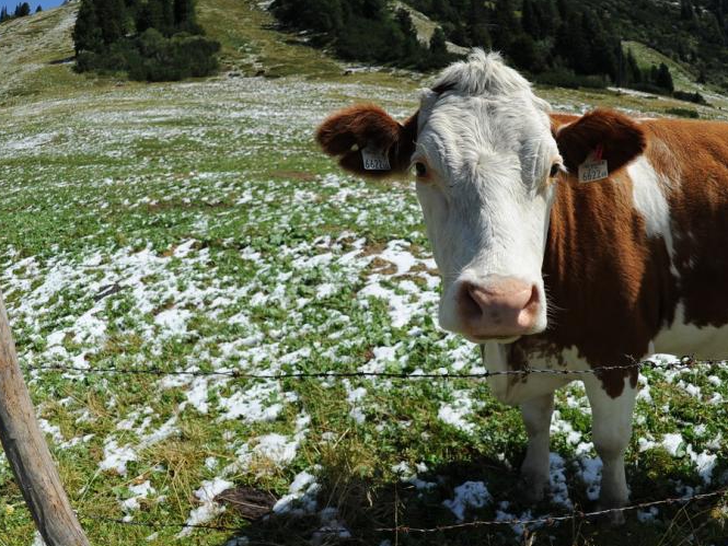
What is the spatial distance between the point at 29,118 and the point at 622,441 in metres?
43.3

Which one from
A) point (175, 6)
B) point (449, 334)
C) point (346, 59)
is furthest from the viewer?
point (175, 6)

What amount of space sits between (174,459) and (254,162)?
16.3 meters

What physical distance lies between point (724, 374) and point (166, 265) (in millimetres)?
8447

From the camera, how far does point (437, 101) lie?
344cm

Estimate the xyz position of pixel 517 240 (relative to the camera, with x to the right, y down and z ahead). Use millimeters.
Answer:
(723, -153, 2835)

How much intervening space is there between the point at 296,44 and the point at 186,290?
66.8 meters

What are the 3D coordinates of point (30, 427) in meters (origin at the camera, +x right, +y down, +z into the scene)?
(-1.63, 0.76, 3.18)

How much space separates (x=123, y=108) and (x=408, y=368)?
126ft

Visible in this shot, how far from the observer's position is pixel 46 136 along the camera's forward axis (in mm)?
32103

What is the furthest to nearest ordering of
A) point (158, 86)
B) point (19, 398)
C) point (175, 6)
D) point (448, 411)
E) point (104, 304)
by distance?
1. point (175, 6)
2. point (158, 86)
3. point (104, 304)
4. point (448, 411)
5. point (19, 398)

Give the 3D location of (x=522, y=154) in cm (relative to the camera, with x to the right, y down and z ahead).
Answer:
(81, -60, 308)

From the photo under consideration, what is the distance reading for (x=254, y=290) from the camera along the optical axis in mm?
9200

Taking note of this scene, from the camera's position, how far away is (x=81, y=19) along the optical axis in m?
70.6

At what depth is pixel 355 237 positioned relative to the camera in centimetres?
1096

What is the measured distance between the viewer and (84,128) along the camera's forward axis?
3325cm

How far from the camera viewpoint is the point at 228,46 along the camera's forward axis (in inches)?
2696

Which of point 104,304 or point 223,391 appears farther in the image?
point 104,304

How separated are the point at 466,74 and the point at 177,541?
3.79 meters

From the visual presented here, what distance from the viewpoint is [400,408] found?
5.92m

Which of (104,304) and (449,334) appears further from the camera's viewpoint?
(104,304)

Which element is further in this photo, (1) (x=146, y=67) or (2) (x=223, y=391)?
(1) (x=146, y=67)

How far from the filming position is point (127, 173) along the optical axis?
20.9 meters
